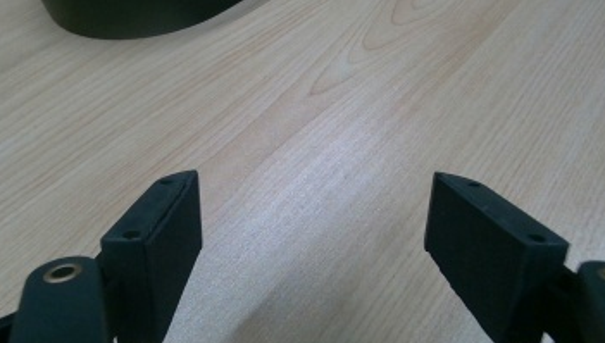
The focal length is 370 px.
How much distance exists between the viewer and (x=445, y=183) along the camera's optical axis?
92mm

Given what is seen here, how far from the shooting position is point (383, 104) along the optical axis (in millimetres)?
178

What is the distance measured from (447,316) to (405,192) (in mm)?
48

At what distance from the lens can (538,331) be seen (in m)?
0.07

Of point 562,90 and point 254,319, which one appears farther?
point 562,90

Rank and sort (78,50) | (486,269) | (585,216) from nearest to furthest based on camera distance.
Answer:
1. (486,269)
2. (585,216)
3. (78,50)

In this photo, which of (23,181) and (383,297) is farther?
(23,181)

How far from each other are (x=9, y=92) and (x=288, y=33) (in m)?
0.16

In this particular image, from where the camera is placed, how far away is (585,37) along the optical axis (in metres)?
0.20

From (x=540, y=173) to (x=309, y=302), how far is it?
105 mm

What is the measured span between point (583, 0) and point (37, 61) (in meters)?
0.32

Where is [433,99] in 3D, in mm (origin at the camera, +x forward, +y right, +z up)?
(180, 61, 34)

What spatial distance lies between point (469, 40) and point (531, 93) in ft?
0.15

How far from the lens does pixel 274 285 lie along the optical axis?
12.6 centimetres

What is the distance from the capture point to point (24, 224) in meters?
0.14

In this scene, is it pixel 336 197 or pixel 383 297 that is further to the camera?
pixel 336 197

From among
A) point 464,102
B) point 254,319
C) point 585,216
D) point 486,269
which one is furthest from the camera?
point 464,102

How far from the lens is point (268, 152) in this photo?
0.16 meters

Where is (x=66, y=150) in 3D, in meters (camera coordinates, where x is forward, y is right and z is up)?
(0.164, -0.109, 0.010)

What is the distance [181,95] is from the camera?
185 mm

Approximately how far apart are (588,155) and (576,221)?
0.113 ft

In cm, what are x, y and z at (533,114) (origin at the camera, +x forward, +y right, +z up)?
(17.2, 10.2, 2.5)

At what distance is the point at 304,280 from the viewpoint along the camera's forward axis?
0.13 m
